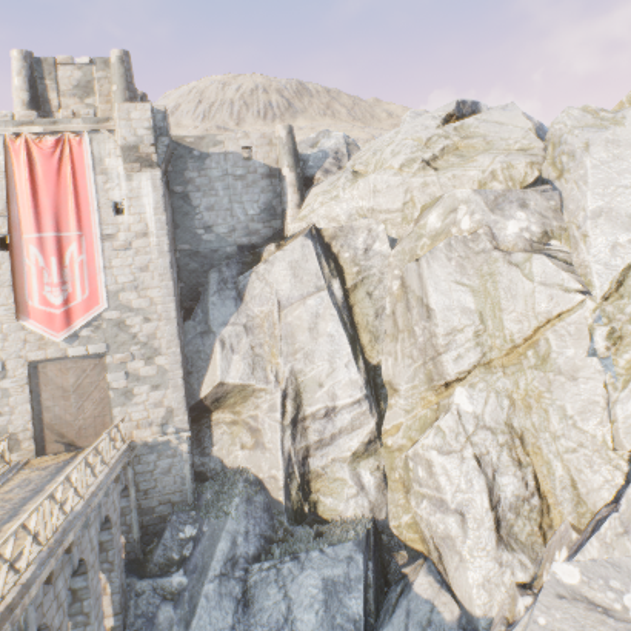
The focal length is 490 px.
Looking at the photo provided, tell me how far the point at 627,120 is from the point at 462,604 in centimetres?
1675

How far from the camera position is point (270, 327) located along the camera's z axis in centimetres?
2370

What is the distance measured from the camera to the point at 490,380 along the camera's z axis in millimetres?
16458

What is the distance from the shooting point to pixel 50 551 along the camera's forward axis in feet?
43.6

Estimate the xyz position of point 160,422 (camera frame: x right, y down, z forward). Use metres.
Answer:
(-6.65, 4.52, 23.06)

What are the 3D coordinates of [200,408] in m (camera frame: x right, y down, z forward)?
(-5.15, 4.12, 23.97)

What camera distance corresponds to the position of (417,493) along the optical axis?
18.1 metres

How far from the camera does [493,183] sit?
20.6 meters

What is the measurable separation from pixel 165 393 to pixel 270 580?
28.9 ft

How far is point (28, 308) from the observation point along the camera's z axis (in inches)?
864

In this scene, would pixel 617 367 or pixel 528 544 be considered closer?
pixel 617 367

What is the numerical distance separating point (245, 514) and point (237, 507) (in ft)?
1.66

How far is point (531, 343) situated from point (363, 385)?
7517 millimetres

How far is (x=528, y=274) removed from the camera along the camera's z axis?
16.1 meters

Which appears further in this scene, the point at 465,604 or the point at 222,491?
the point at 222,491

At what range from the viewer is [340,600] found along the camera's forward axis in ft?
57.8

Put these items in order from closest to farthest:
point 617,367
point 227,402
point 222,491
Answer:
point 617,367, point 222,491, point 227,402

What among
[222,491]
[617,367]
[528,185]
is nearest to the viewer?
[617,367]

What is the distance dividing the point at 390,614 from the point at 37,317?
58.0 ft

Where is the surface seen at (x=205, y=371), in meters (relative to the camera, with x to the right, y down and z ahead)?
(-4.97, 2.44, 23.85)

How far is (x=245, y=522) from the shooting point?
20.7m

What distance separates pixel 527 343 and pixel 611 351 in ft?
8.84

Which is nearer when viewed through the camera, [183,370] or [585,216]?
[585,216]
